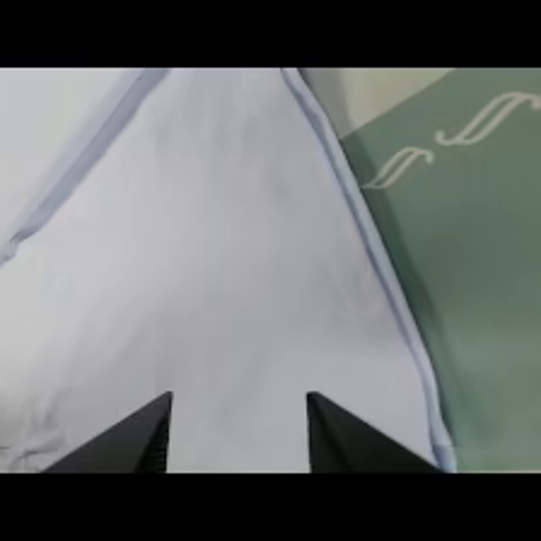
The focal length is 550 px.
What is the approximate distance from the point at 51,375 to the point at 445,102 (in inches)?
14.64

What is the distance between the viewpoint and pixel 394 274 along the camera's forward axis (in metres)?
0.208

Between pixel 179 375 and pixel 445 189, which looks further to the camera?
pixel 179 375

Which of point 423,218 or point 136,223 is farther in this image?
point 136,223

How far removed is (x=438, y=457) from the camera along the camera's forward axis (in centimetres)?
21.4

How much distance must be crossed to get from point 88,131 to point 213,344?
0.485 ft

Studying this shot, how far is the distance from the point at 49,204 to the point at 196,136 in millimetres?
161

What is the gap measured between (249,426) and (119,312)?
119 mm

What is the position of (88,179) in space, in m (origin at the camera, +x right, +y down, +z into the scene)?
(-0.090, -0.074, 0.342)

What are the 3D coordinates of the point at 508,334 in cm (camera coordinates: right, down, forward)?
(9.0, 1.1, 18.3)

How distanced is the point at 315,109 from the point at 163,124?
9.5cm

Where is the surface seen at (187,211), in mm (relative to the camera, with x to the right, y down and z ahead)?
(-25, -46, 284)

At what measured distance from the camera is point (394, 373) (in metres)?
0.219

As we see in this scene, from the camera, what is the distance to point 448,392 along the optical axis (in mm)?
205

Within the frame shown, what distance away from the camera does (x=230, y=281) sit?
27.4 cm

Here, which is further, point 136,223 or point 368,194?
point 136,223

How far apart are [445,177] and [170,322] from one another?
7.13 inches

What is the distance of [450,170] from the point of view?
183mm

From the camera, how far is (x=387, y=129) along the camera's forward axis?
19.5 centimetres

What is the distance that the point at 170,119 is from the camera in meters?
0.274

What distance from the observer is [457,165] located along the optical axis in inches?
7.12
